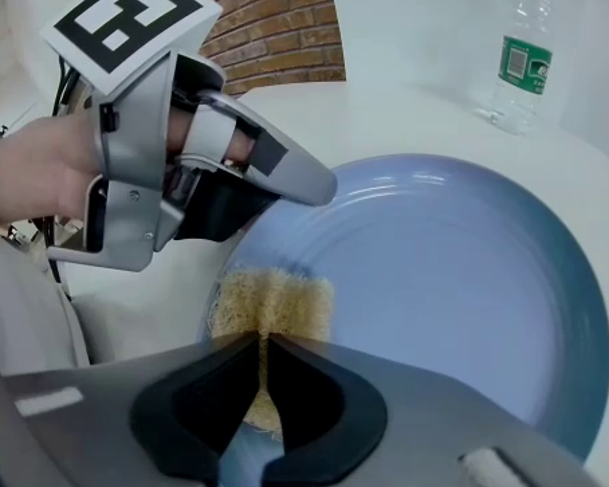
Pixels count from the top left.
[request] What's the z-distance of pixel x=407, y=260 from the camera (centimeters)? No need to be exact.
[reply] about 14 cm
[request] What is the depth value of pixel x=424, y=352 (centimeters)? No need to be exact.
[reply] about 11 cm
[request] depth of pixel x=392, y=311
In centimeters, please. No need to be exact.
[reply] about 12 cm
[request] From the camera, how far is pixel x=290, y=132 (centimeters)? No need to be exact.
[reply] about 27 cm
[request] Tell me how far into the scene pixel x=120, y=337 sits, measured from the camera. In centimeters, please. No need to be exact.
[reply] about 14 cm
